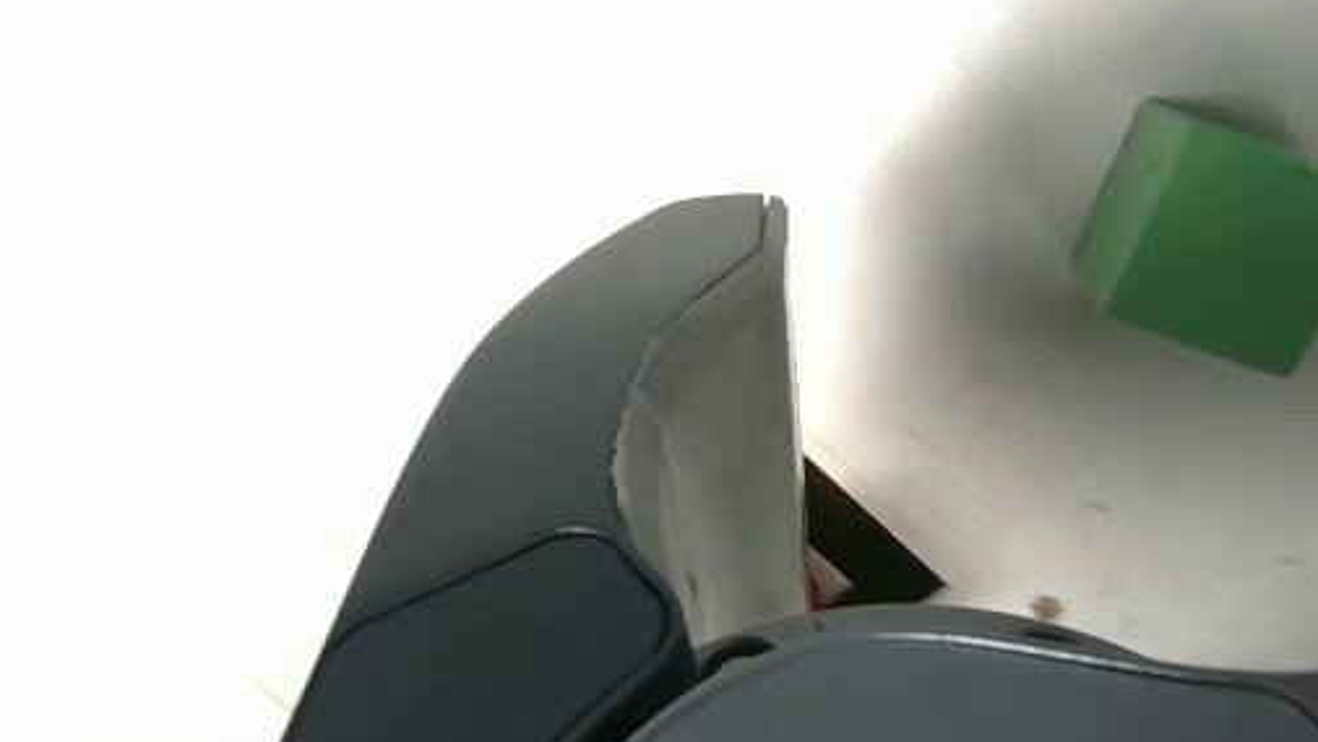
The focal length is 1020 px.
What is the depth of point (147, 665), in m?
0.308
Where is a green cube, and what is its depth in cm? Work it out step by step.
Pixel: (1220, 246)
Edge pixels: (1180, 338), (1267, 143)
Size in the image = √((1267 − 1180)² + (338 − 143)²) = 214 px
Real size ≈ 4.0 cm
Distance from the camera = focal length × real size / size in the image = 1020 × 4.0 / 214 = 19.1 cm
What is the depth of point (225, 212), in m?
0.255
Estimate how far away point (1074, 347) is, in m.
0.242
